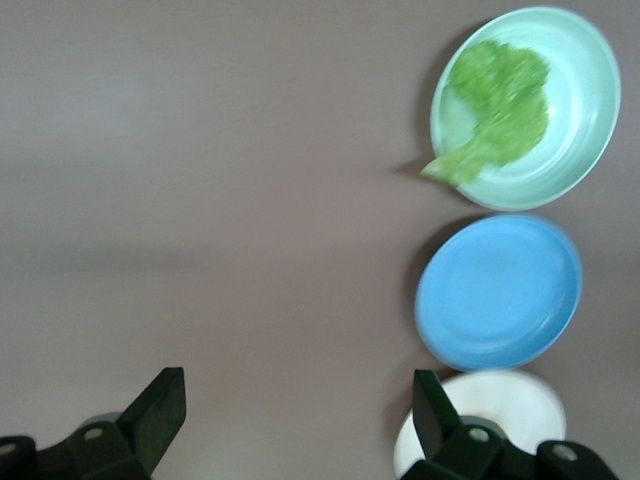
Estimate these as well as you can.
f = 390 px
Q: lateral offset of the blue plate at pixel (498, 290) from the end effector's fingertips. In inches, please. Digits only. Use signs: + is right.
8.8
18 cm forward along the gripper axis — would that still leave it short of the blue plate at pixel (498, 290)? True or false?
True.
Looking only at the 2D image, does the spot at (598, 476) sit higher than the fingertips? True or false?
False.
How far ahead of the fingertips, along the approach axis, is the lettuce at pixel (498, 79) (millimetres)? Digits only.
249
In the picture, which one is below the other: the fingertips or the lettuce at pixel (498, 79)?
The fingertips.
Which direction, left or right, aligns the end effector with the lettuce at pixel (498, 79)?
right
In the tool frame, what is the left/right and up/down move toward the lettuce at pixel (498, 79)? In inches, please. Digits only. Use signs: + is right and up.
[7.4, 8.3]
